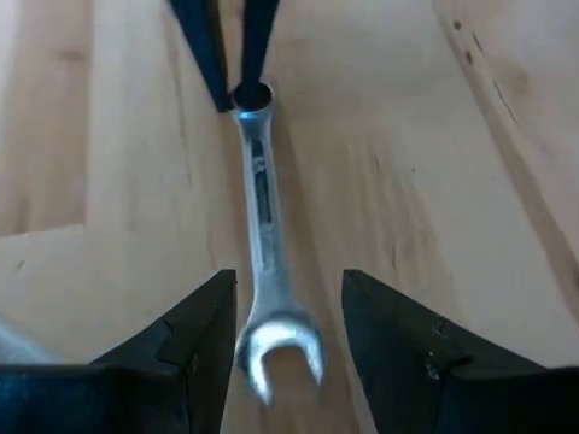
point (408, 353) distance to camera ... 72 millimetres
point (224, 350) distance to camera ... 84 millimetres
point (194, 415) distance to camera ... 62 millimetres
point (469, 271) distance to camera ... 141 millimetres
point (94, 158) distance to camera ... 163 millimetres
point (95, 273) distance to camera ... 141 millimetres
